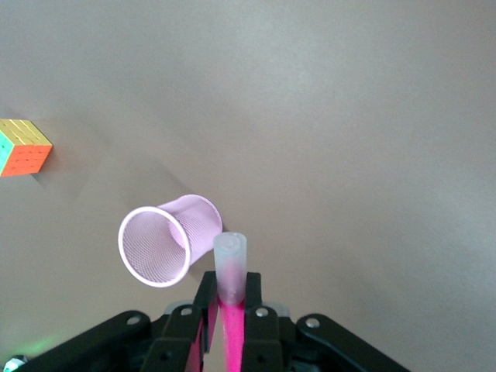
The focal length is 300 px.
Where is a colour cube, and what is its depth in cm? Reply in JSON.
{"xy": [24, 146], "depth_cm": 42.3}
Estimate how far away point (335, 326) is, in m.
0.109
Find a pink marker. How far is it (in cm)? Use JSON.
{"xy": [230, 268], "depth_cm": 14.4}
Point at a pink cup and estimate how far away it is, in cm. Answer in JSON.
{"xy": [163, 240], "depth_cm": 40.0}
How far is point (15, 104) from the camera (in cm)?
47.0
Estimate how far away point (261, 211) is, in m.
0.378
